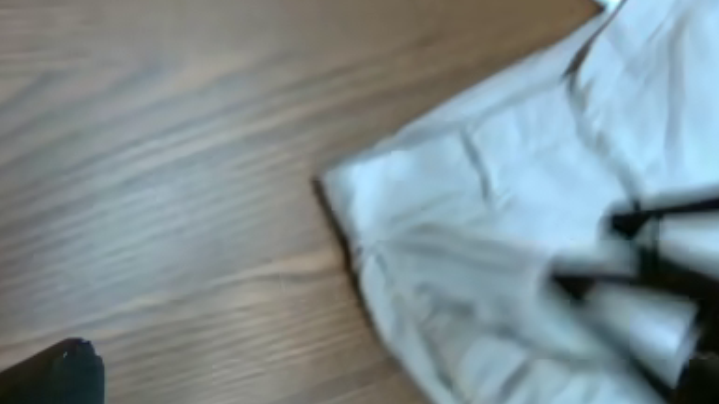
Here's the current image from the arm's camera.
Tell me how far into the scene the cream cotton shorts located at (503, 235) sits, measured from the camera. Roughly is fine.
41 centimetres.

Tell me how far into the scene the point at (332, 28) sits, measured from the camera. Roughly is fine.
37 centimetres.

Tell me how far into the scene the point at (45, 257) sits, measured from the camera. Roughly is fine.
30 centimetres.

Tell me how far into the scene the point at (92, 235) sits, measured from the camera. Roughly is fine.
30 centimetres.

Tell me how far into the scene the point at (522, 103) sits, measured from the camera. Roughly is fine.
43 centimetres.

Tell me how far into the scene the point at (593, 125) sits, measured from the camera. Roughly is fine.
45 centimetres.

